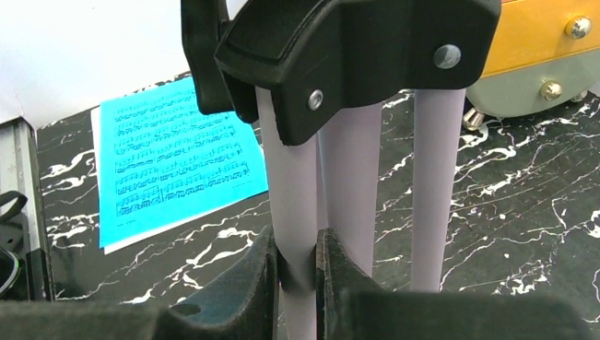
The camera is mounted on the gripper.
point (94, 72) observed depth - 643 millimeters
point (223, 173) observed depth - 510 millimeters
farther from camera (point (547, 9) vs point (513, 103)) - Point (513, 103)
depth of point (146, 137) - 581 millimeters
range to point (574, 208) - 405 millimeters
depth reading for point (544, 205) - 413 millimeters
